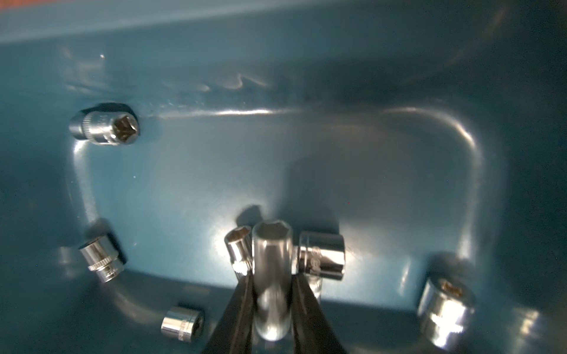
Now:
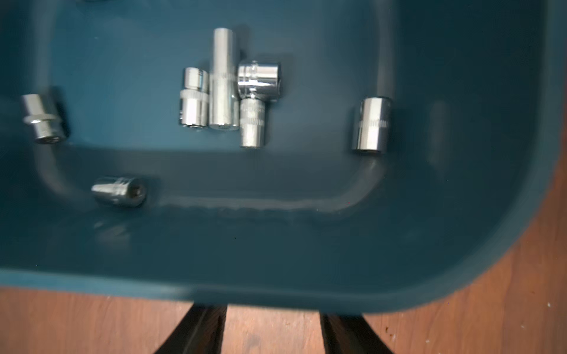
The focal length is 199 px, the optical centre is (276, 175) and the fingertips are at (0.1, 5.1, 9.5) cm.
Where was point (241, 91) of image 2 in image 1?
[299, 269]
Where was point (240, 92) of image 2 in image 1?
[298, 269]
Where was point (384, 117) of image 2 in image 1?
[461, 322]
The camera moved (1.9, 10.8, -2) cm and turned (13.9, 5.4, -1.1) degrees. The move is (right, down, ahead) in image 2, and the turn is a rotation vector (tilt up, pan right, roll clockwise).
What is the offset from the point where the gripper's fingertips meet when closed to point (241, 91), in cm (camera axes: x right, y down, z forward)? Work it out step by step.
In image 1: (299, 269)
Lens distortion: small
Without the rotation = (299, 269) rotated by (-13.9, -5.4, 1.1) degrees = (280, 337)
Shift in y = 337 − 91 = 246 px
Pixels from centre = 337 − 175 = 162 px
Depth = (focal length × move down − pixels from centre × move ahead) ÷ shift = (199 × 10.8 − 162 × (-2)) ÷ 246 = (2149.2 − (-324)) ÷ 246 = 2473.2 ÷ 246 = 10.1 cm
Right of the camera ≈ -1.8 cm
Down from the camera ≈ -3.9 cm
Offset = (right, down, depth) − fingertips = (-1.8, -3.9, 10.1) − (0.1, 5.1, 9.5) = (-1.9, -9.0, 0.6) cm
Would the fingertips close on that exact spot? no
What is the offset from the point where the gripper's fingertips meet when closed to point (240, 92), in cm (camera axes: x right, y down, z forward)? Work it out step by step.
In image 1: (298, 269)
Lens distortion: small
Without the rotation = (298, 269) rotated by (-13.9, -5.4, 1.1) degrees = (279, 337)
Shift in y = 337 − 92 = 245 px
Pixels from centre = 337 − 175 = 162 px
Depth = (focal length × move down − pixels from centre × move ahead) ÷ shift = (199 × 10.8 − 162 × (-2)) ÷ 245 = (2149.2 − (-324)) ÷ 245 = 2473.2 ÷ 245 = 10.1 cm
Right of the camera ≈ -1.8 cm
Down from the camera ≈ -3.9 cm
Offset = (right, down, depth) − fingertips = (-1.8, -3.9, 10.1) − (0.1, 5.1, 9.5) = (-1.9, -9.0, 0.6) cm
Would the fingertips close on that exact spot? no
